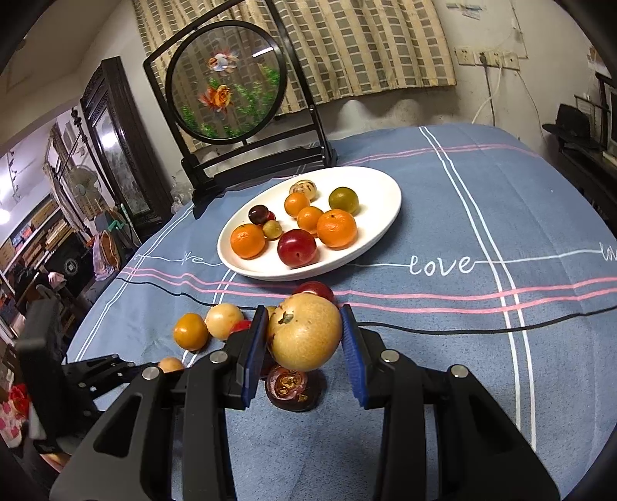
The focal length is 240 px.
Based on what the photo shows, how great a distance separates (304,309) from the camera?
0.11 metres

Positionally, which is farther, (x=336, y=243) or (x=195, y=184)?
(x=195, y=184)

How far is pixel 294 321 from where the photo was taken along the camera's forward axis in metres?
0.10

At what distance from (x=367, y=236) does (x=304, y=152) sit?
292mm

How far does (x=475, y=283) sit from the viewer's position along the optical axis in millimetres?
166

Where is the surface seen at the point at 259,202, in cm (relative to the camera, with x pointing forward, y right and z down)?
(40.0, -8.0, -8.5)

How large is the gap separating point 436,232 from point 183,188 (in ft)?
5.34

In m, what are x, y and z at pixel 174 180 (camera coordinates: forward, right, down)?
(1.472, -0.952, -0.512)

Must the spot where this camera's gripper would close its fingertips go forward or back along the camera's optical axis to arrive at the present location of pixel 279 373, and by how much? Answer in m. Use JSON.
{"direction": "forward", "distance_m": 0.028}

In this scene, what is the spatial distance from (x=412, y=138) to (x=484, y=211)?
292mm

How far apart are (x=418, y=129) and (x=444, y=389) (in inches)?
22.63

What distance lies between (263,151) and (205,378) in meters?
1.24

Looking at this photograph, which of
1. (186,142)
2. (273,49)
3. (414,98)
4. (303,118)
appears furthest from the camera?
(186,142)

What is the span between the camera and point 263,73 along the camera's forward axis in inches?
14.53

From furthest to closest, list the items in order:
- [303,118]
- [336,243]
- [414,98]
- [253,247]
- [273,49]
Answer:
[303,118]
[414,98]
[273,49]
[253,247]
[336,243]

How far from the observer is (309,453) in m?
0.12

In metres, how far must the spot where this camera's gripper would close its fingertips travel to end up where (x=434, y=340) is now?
0.10

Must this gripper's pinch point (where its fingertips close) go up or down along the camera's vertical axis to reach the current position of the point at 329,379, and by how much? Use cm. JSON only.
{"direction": "down", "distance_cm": 6.0}

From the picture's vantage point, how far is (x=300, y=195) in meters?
0.33

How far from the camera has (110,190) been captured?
1.44m

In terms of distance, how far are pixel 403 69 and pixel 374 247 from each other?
0.80m

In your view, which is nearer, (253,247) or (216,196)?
(253,247)

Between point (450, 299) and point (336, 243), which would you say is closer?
point (450, 299)

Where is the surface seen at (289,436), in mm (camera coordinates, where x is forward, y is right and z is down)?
(132, -12, 132)

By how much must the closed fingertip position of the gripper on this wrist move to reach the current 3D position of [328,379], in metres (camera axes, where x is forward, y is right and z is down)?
(0.031, 0.016, 0.060)

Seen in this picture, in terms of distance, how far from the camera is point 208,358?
74mm

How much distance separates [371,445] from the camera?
0.11m
